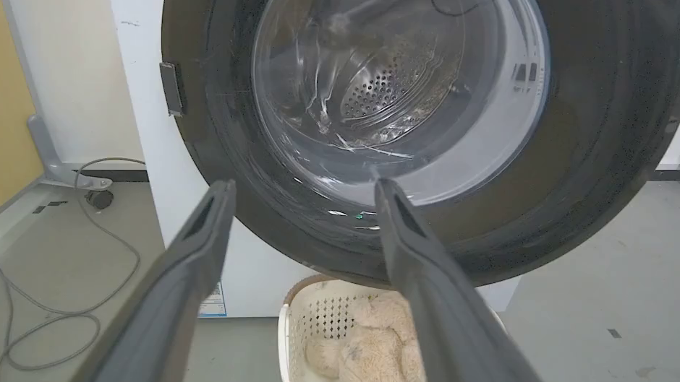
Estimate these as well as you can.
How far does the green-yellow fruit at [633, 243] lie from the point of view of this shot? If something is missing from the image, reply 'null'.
null
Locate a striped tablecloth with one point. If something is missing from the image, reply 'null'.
null
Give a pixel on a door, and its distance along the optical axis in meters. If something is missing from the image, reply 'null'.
[611, 100], 0.343 m
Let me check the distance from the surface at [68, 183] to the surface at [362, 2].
0.994 m
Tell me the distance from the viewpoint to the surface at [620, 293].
0.798 m
